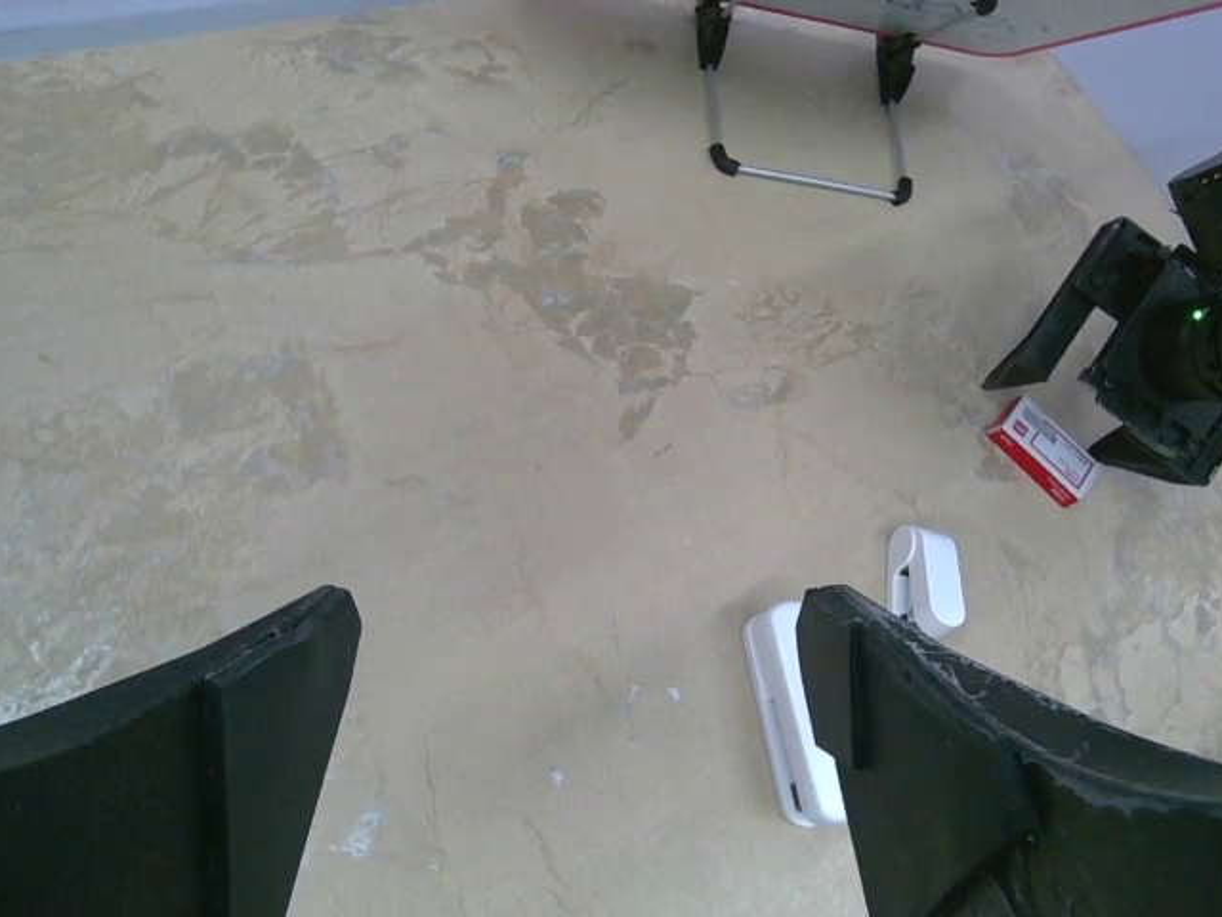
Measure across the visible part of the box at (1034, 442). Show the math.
Real size ≈ 7.6 cm
Opposite edges: (1001, 411), (1087, 492)
Size in pixels = √((1087 − 1001)² + (492 − 411)²) = 118 px
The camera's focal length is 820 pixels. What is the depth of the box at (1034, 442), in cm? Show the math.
Depth = focal length × real size / size in pixels = 820 × 7.6 / 118 = 52.8 cm
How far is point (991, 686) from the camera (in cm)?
9.7
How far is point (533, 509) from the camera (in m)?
0.429
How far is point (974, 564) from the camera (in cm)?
49.6
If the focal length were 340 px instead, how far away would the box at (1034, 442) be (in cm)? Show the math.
Depth = focal length × real size / size in pixels = 340 × 7.6 / 118 = 21.9 cm
